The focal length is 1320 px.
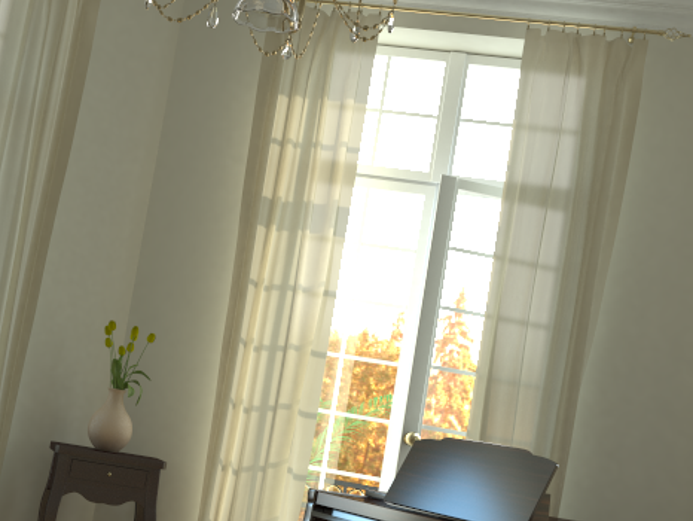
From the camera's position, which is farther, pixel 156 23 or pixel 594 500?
pixel 156 23

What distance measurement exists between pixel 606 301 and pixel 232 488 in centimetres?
194

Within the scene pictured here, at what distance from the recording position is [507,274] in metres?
6.09

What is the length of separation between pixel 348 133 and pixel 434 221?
0.59 meters

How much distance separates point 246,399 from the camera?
20.3ft

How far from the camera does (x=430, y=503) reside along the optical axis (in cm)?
467

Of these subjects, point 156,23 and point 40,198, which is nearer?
point 40,198

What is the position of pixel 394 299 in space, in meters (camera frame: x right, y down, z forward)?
(0.24, 0.20, 6.71)

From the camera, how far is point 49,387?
629 centimetres

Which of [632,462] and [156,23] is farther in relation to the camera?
[156,23]

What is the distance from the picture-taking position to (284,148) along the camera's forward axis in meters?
6.40

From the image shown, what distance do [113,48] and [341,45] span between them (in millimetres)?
1134

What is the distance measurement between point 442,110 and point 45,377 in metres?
2.40

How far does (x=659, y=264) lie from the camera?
247 inches

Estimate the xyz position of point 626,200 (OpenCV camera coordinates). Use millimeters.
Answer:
(1304, -280, 6326)

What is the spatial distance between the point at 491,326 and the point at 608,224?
0.71 meters

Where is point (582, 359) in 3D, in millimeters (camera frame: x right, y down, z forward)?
(1049, 444, 6022)

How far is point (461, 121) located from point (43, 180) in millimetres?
2141

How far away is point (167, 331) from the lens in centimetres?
651

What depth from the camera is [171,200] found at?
6.61 metres

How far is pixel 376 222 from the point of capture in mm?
6785
